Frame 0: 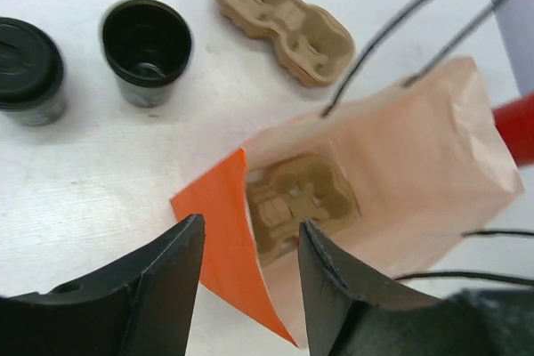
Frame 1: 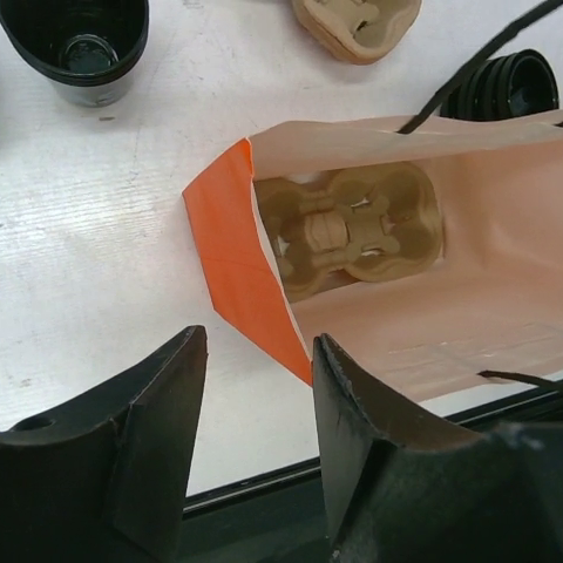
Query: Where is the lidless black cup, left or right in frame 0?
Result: left
